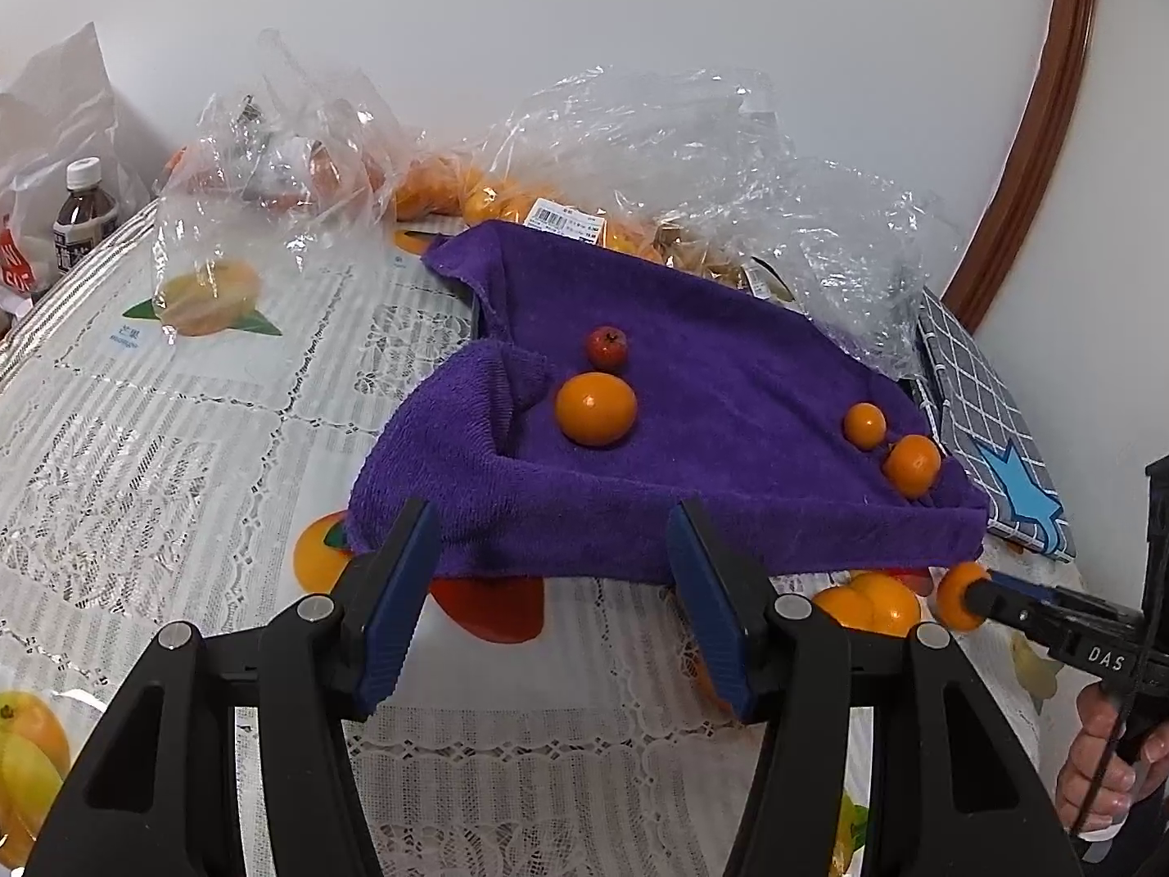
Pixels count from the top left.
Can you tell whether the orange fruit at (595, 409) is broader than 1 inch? Yes
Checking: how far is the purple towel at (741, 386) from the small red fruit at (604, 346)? 4.3 inches
